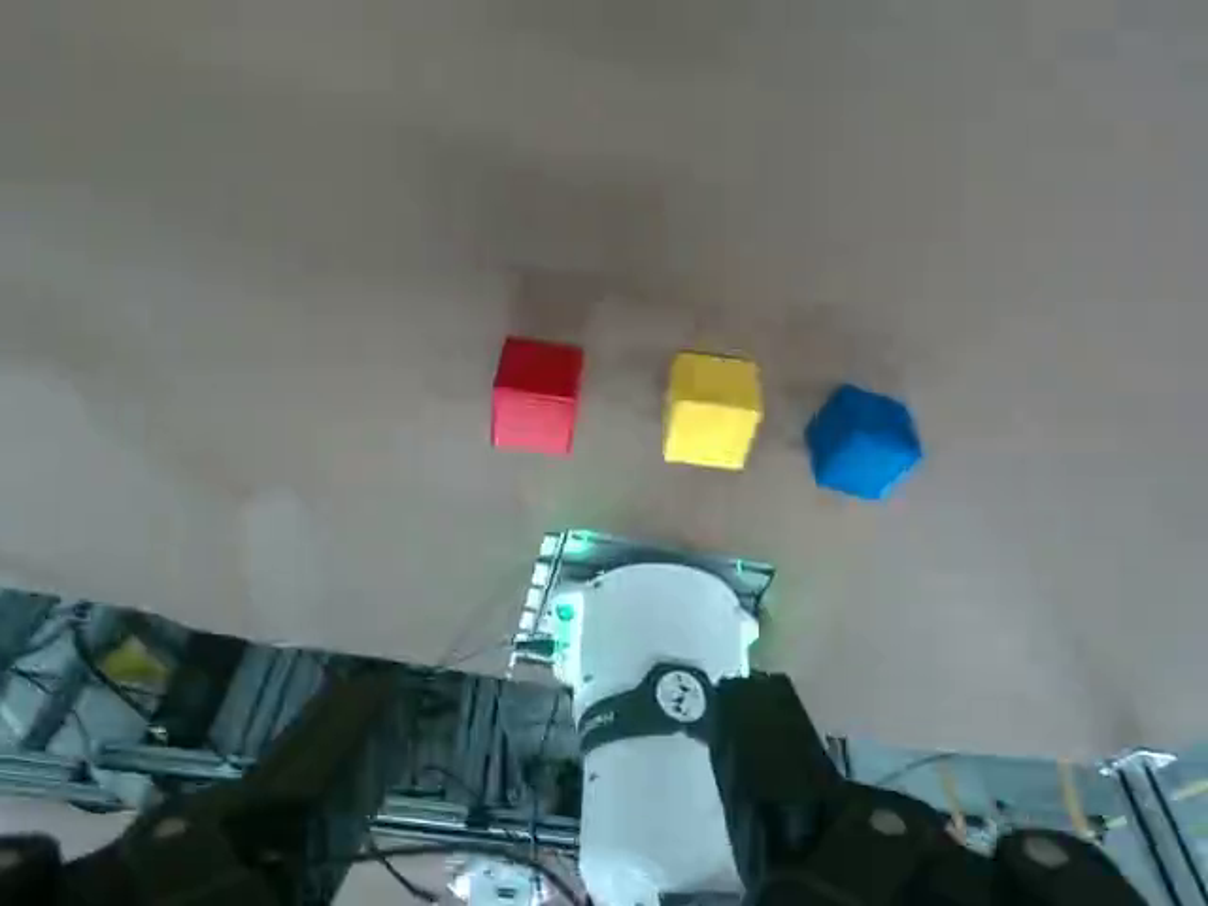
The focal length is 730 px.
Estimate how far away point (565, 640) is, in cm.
64.6
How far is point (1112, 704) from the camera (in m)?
0.738
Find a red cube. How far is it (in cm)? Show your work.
Location: (538, 397)
Edges: (528, 450), (543, 343)
Span in pixels = sqrt((543 - 528)^2 + (450 - 343)^2) = 108 px
True span: about 6.5 cm
Distance = focal length * true span / span in pixels = 730 * 6.5 / 108 = 43.9 cm
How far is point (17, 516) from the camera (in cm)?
59.3
